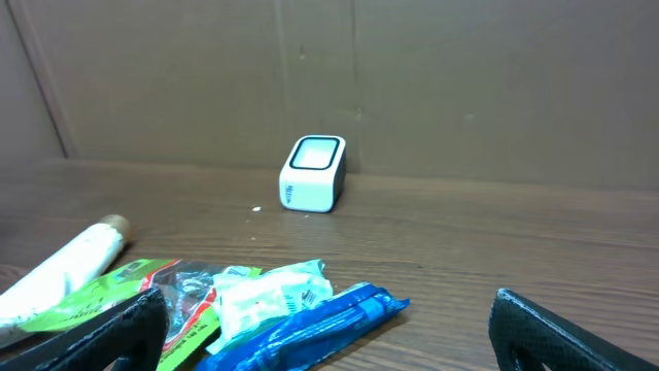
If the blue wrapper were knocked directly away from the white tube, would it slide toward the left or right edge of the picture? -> Right
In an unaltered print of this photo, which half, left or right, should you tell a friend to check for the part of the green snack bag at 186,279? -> Left
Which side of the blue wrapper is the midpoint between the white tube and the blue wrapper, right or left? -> Left
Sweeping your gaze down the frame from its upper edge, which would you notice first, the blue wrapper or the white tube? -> The white tube
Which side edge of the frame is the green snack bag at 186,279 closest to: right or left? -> Left
